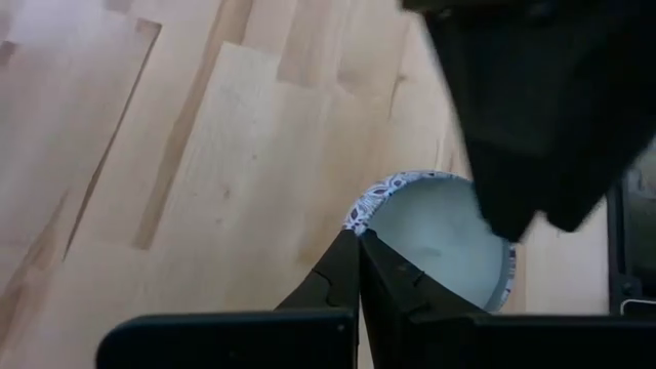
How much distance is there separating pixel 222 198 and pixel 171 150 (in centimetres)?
5.1

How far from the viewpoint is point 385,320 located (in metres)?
0.07

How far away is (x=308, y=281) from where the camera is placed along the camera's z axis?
2.80 inches

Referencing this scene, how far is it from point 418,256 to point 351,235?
0.04 meters

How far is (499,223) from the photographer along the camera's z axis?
4.77 inches

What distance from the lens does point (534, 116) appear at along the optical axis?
95 millimetres

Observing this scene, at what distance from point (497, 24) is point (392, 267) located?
0.07 m

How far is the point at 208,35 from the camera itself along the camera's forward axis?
10.35 inches

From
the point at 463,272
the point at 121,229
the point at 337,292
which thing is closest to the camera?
the point at 337,292

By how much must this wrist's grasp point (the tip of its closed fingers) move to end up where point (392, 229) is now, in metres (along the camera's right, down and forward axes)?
(0.013, -0.004, 0.015)

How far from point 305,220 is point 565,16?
7.42 inches

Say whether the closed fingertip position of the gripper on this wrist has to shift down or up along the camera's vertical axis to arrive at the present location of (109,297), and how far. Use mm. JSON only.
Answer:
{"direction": "down", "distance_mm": 49}

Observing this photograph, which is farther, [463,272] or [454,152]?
[454,152]

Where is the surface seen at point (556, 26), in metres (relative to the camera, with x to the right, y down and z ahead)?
(0.055, -0.040, 0.081)

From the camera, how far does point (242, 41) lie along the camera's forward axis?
268mm

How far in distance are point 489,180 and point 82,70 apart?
0.903 feet

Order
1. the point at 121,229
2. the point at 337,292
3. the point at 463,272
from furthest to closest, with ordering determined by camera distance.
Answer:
the point at 121,229
the point at 463,272
the point at 337,292

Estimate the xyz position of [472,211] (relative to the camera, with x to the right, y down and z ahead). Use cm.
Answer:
(5.5, 0.9, 12.9)

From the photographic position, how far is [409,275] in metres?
0.07

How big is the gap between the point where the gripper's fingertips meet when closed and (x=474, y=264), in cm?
5.3

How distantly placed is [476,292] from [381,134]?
16.4cm

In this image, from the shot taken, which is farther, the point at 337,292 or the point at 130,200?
the point at 130,200

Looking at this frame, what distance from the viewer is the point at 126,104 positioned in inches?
9.31

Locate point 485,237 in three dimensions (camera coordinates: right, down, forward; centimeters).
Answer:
(6.1, 2.0, 13.2)

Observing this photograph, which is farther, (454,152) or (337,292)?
(454,152)

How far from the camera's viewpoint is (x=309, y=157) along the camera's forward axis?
0.25 m

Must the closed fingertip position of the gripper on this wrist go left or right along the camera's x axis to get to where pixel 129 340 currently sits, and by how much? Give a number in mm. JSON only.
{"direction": "left", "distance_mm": 32}
